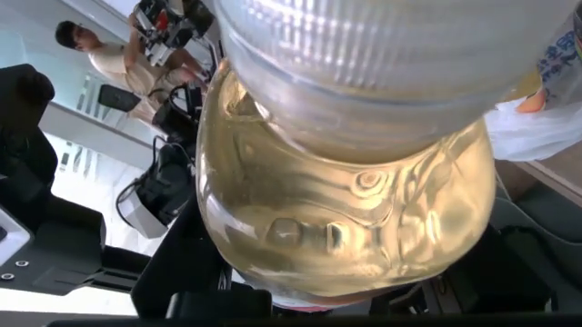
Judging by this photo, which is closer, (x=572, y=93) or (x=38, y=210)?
(x=38, y=210)

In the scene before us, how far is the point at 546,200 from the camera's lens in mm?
1012

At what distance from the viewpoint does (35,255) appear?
23.9 centimetres

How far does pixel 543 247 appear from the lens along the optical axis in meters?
0.973

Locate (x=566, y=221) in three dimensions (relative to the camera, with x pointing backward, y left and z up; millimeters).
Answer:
(-957, -901, -198)

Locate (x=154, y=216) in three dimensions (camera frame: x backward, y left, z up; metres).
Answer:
(-0.639, 0.294, -0.121)

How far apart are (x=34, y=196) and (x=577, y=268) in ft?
4.274

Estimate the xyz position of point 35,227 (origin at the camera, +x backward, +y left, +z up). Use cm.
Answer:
(-22.7, 19.6, -5.2)

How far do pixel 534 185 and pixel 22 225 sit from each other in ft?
4.327

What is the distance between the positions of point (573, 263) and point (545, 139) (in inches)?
30.62

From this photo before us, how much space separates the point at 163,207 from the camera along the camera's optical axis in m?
0.645

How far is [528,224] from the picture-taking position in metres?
1.022

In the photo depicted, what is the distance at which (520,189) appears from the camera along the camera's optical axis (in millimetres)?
1007

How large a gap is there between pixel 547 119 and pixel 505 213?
821 millimetres

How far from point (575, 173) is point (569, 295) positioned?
0.734m

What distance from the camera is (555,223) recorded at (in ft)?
3.197

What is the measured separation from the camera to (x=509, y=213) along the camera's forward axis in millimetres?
1075

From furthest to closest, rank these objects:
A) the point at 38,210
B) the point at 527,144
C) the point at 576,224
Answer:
the point at 576,224, the point at 527,144, the point at 38,210

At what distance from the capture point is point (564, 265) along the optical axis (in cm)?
92.2

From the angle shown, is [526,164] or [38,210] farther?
[526,164]

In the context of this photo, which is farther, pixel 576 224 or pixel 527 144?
pixel 576 224

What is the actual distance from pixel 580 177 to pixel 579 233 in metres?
0.717

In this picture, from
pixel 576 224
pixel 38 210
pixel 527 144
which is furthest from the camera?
pixel 576 224
